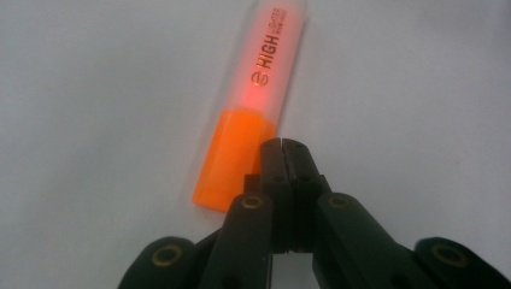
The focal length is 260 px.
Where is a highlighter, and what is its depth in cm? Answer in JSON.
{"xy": [253, 102], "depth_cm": 11.2}
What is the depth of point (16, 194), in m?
0.100
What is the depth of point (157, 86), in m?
0.123
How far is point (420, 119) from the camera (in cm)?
12.9
